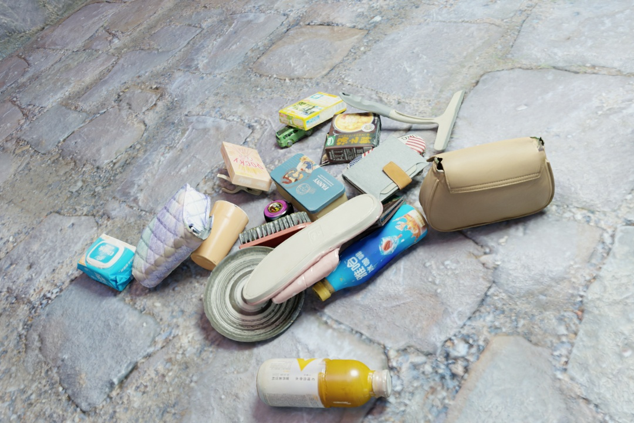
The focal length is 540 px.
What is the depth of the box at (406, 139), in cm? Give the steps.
Edge pixels: (349, 163), (425, 149)
True size across the line of sight ≈ 15.3 cm
Size in the image = √((425 - 349)² + (163 - 149)²) = 77 px
Depth = focal length · true size / size in the image = 540 · 15.3 / 77 = 107.3 cm
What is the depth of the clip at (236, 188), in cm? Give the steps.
Edge pixels: (218, 169), (261, 194)
True size across the line of sight ≈ 10.7 cm
Size in the image = √((261 - 218)² + (194 - 169)²) = 50 px
Depth = focal length · true size / size in the image = 540 · 10.7 / 50 = 115.6 cm
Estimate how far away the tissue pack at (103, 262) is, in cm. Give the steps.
Edge pixels: (83, 255), (132, 277)
True size across the line of sight ≈ 11.2 cm
Size in the image = √((132 - 83)² + (277 - 255)²) = 54 px
Depth = focal length · true size / size in the image = 540 · 11.2 / 54 = 112.0 cm
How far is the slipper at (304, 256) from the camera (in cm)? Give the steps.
Edge pixels: (242, 296), (376, 198)
True size across the line of sight ≈ 27.4 cm
Size in the image = √((376 - 242)² + (296 - 198)²) = 166 px
Depth = focal length · true size / size in the image = 540 · 27.4 / 166 = 89.1 cm
